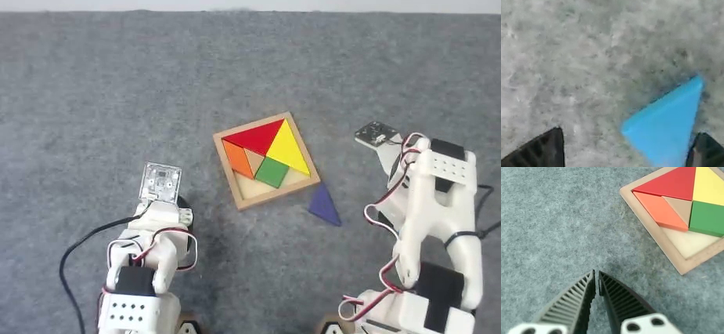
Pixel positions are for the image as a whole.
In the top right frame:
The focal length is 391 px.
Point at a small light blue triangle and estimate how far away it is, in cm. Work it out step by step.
Location: (666, 123)
Opposite edges: (631, 116), (692, 131)
Size in pixels = sqrt((692 - 631)**2 + (131 - 116)**2) = 63 px
True size ~ 2.2 cm
Depth = focal length * true size / size in pixels = 391 * 2.2 / 63 = 13.7 cm
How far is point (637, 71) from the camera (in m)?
0.14
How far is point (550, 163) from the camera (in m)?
0.11
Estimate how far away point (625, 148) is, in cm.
15.8
